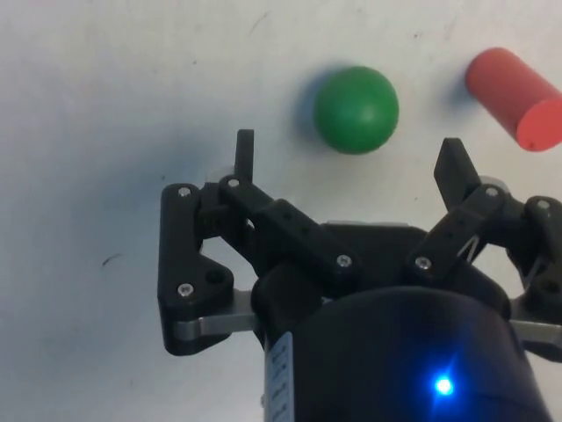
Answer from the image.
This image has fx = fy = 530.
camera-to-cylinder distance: 10.0 inches.
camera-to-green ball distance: 10.1 inches.
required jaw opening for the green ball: 1.7 inches.
